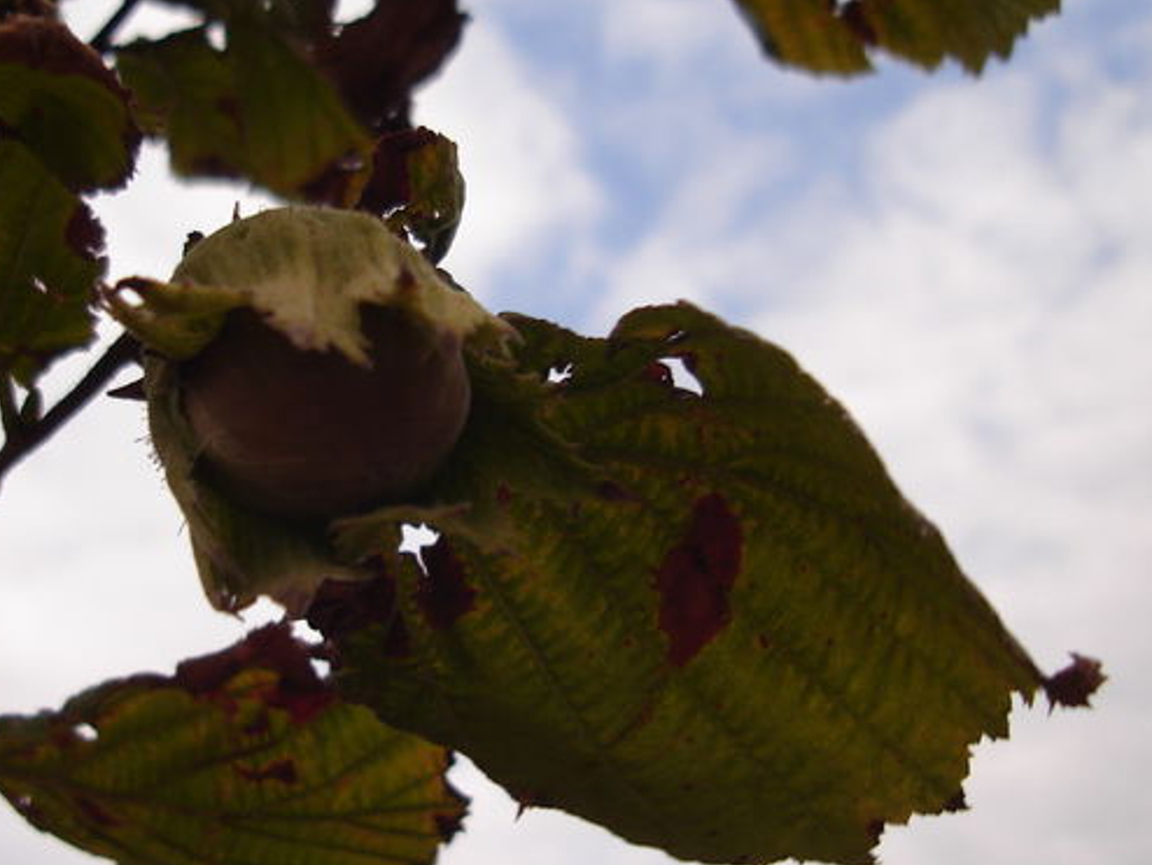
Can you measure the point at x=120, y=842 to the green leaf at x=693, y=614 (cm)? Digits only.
5.6
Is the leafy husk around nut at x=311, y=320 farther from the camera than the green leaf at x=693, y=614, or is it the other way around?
green leaf
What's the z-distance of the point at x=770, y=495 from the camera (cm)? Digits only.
18.1
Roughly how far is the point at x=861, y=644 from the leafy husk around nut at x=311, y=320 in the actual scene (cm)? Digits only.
5.9
